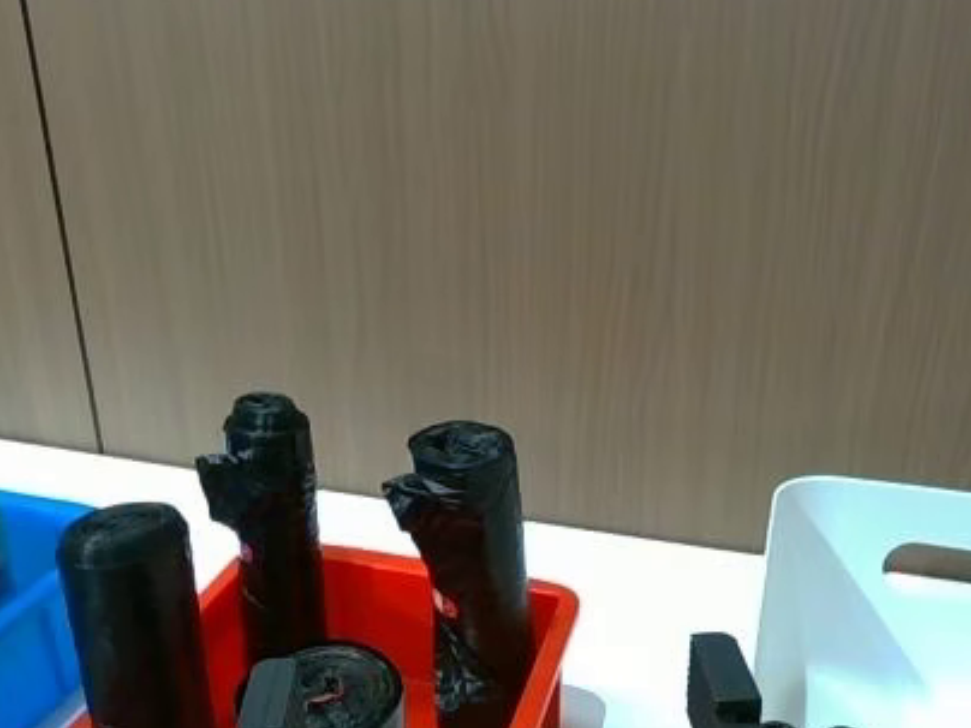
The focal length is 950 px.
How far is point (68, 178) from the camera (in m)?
0.677
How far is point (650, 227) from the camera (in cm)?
56.1
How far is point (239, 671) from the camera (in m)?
0.468
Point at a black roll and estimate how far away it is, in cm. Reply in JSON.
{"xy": [128, 575], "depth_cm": 32.1}
